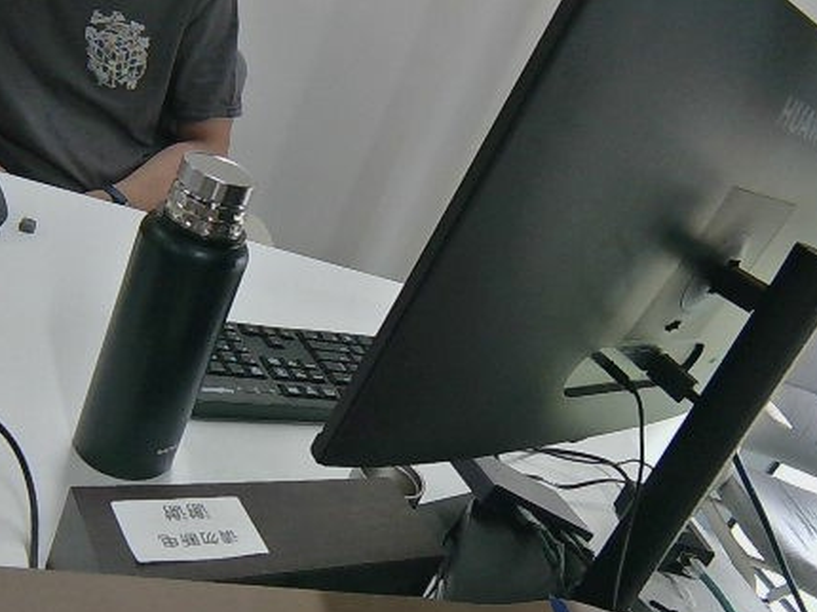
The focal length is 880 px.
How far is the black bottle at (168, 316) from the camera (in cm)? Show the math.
Actual span ≈ 6.6 cm
Endpoints: (116, 299), (217, 333)
Span in pixels = √((217 − 116)² + (333 − 299)²) = 107 px
Depth = focal length × actual span / span in pixels = 880 × 6.6 / 107 = 54.3 cm
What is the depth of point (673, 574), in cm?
82.5
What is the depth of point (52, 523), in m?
0.554
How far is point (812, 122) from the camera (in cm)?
56.2
